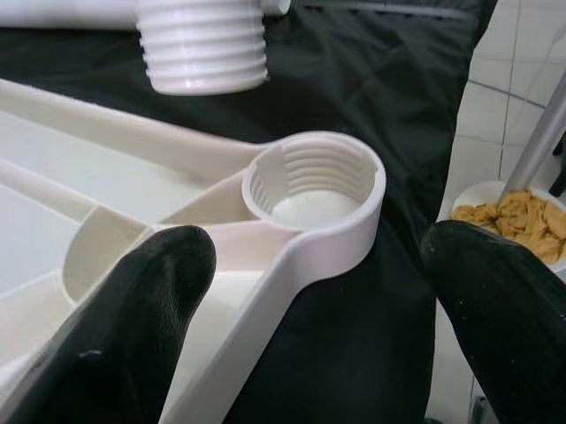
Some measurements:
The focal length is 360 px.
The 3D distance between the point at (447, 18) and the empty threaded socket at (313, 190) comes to 24.2 centimeters.
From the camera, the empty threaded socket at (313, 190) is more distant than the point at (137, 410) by 12.7 centimeters.
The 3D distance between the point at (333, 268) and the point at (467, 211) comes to 89.1 centimeters.
